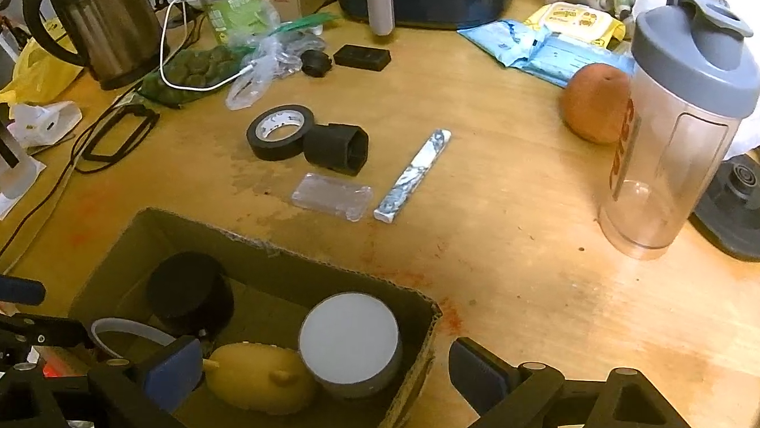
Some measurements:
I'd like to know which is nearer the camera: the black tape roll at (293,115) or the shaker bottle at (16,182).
The black tape roll.
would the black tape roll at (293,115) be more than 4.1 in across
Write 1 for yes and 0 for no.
0
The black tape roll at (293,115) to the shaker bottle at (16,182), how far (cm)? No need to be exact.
44 cm.
